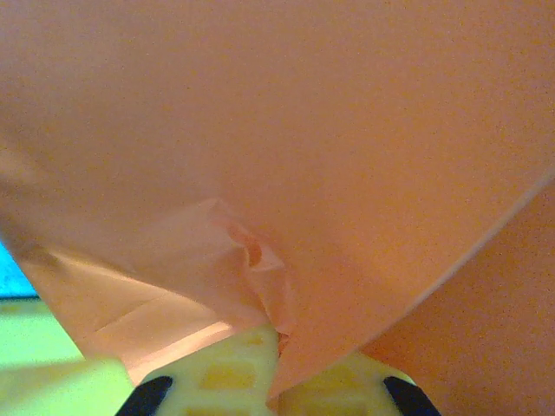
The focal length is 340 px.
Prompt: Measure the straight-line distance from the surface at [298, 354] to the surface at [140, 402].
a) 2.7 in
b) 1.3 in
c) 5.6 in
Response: b

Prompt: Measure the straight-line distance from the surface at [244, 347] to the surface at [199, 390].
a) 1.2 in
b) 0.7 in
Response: b

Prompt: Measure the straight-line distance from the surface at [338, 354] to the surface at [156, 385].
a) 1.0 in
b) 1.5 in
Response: b

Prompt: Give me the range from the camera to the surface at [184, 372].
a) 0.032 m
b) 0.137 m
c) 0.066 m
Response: c

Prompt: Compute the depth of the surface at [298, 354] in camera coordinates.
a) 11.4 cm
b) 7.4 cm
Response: b

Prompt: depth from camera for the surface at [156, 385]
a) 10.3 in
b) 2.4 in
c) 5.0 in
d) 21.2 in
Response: b

